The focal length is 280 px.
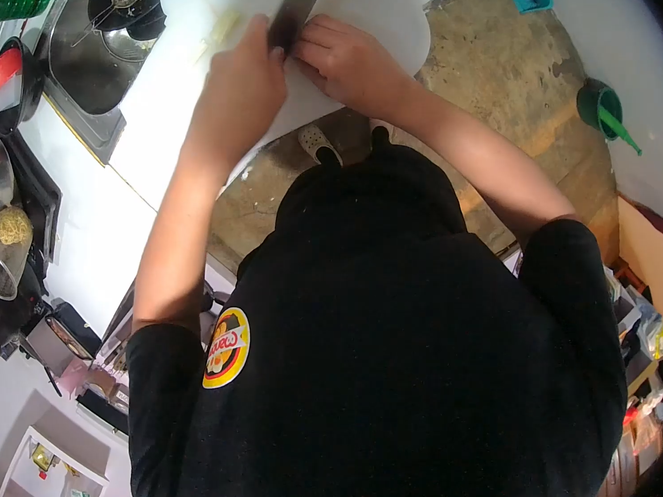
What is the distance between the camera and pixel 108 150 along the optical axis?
288 mm

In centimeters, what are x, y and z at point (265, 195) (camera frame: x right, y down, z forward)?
(-31.2, -25.5, 127.1)

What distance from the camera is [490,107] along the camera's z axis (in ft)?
3.19

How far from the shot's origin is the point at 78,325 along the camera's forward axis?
0.52 meters

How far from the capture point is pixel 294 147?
114.8cm

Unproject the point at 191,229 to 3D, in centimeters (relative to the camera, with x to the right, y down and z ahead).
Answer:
(-11.4, -1.5, 20.5)

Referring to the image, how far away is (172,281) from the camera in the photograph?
21.7 centimetres

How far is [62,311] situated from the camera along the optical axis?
48.3 centimetres

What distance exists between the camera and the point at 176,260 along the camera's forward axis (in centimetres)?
21.3

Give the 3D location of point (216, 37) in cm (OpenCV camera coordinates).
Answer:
(-11.4, -22.5, 20.9)

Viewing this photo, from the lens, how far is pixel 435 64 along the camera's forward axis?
2.960ft

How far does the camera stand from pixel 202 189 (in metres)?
0.19

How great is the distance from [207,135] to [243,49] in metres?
0.07
